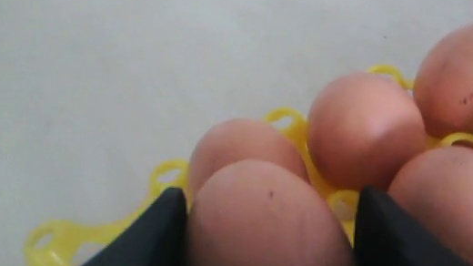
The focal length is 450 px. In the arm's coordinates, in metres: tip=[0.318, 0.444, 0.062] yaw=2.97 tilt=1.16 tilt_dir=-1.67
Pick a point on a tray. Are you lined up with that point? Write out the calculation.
Tray: pixel (53, 249)
Going straight down, the gripper lands at: (273, 218)
Offset right in the picture ≈ -0.083 m
Offset up in the picture ≈ 0.013 m (measured parallel to the ground, though from here the point appears below the landing spot)
Picture right, in the arm's axes = (cos(yaw), sin(yaw)) = (cos(2.97), sin(2.97)) = (-0.985, 0.171)
Picture up, in the arm's axes = (-sin(yaw), cos(yaw)) = (-0.171, -0.985)
Move = offset right × picture right + offset up × picture up = -0.083 × (-0.985, 0.171) + 0.013 × (-0.171, -0.985) = (0.080, -0.027) m
Goal = tip + move = (0.318, 0.444) + (0.080, -0.027) = (0.398, 0.417) m
Length of the move = √(0.080² + (-0.027)²) = 0.084 m
Lined up (within 0.02 m)? 0.084 ≥ 0.02, so no
